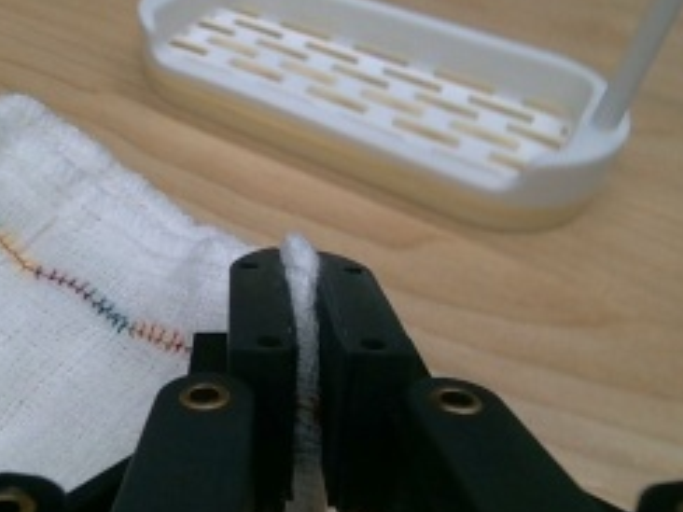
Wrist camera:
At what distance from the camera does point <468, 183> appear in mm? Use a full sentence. The scene depth at point <468, 183> is 185 millimeters.
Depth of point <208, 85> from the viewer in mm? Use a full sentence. Judging by eye, point <208, 85> is 207 millimeters from the camera.
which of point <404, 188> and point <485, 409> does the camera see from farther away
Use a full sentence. Of the pair point <404, 188> and point <485, 409>, the one farther out is point <404, 188>.
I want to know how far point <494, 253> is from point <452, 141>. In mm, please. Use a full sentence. From point <494, 253> to point <452, 141> it is 39 millimeters.
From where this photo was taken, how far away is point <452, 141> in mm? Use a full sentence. Point <452, 141> lies at roughly 200 millimeters from the camera.
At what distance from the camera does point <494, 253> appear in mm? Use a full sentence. Measured from the camera, point <494, 253> is 187 millimeters away.
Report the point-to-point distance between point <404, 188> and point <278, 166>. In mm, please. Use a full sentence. Point <404, 188> and point <278, 166> sit about 42 millimeters from each other.
